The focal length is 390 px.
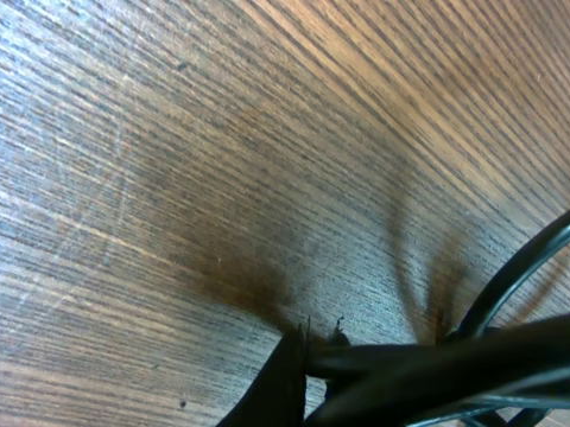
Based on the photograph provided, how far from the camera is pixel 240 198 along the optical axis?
3.66 inches

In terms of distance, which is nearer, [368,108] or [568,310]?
[368,108]

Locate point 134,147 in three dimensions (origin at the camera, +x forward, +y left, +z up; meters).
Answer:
(0.084, 0.031, 0.014)

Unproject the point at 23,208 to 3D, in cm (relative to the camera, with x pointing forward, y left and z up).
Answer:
(8.2, 5.2, 0.1)

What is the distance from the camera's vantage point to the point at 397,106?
0.097m

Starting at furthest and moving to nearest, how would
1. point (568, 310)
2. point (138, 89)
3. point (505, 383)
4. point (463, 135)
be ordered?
1. point (568, 310)
2. point (463, 135)
3. point (138, 89)
4. point (505, 383)

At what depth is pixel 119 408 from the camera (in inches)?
3.96

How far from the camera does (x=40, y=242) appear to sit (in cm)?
8.4

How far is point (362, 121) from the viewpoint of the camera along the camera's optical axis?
0.313 feet

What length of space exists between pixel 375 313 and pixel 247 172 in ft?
0.191

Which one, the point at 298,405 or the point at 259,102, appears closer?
the point at 298,405

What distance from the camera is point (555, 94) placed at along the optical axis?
0.358 feet

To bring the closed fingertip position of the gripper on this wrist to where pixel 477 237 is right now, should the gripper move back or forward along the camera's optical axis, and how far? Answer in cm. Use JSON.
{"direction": "forward", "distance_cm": 2.2}

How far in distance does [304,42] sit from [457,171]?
2.23 inches

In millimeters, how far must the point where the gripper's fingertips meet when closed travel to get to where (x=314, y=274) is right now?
20

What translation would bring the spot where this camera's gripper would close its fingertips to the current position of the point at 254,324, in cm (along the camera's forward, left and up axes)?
(0.9, 1.6, 0.4)

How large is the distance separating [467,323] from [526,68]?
3.09 inches

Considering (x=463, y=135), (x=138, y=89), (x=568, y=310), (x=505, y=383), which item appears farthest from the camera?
(x=568, y=310)

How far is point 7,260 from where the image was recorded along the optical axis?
0.084m

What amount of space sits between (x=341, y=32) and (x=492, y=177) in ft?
0.207

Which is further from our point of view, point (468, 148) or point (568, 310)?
point (568, 310)

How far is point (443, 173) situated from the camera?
0.349 feet

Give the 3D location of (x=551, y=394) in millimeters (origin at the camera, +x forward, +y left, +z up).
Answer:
(52, -39, -26)

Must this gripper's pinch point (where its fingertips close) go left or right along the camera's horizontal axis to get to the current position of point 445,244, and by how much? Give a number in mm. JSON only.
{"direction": "right", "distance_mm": 42}

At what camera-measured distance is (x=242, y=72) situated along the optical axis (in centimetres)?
8.5

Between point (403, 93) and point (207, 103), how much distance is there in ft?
0.159

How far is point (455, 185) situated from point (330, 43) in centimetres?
5.4
